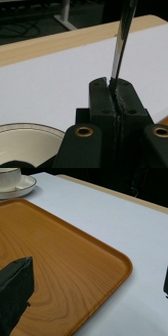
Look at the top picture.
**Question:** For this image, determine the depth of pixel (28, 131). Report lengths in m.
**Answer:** 0.212 metres

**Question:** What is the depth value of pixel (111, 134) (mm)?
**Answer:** 80 millimetres

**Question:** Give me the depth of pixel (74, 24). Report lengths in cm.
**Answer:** 210.7 centimetres

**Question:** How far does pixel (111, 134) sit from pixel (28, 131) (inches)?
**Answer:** 5.8 inches

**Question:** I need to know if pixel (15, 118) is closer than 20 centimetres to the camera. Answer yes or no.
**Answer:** no

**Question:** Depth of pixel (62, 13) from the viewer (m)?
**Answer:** 1.984 metres

